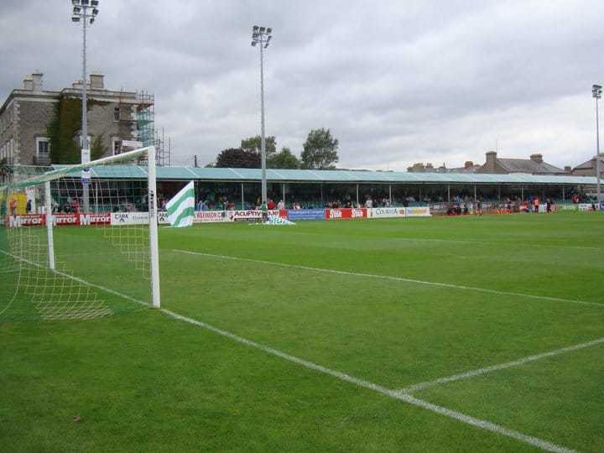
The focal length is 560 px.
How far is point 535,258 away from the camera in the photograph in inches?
624

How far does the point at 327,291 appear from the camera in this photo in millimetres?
10727

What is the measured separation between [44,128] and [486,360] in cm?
5967

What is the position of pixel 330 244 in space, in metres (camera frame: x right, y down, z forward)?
(1.13, 0.70, 21.80)

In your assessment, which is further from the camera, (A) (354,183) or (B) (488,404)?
(A) (354,183)

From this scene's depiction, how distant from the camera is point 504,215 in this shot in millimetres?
53531

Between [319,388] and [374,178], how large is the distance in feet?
176

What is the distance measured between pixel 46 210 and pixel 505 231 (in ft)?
71.7

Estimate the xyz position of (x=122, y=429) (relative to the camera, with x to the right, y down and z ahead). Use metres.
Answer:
(-1.42, 1.60, 4.43)

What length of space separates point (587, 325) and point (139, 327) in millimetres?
6198

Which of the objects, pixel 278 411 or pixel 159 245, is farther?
pixel 159 245

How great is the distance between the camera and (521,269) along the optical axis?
13.5 metres

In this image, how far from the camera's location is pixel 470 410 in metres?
4.71

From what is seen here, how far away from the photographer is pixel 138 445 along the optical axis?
4.15 m

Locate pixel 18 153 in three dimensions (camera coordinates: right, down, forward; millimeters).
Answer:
(-28525, -7373, 56219)

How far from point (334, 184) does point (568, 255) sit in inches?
1755

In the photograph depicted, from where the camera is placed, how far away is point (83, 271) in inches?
562

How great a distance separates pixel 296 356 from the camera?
251 inches

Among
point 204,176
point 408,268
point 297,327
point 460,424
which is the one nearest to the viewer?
point 460,424

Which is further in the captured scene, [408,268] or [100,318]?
[408,268]

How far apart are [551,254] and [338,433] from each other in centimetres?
1459

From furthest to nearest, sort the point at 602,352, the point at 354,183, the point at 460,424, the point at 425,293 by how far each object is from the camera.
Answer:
the point at 354,183, the point at 425,293, the point at 602,352, the point at 460,424

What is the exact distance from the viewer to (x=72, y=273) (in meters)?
13.9
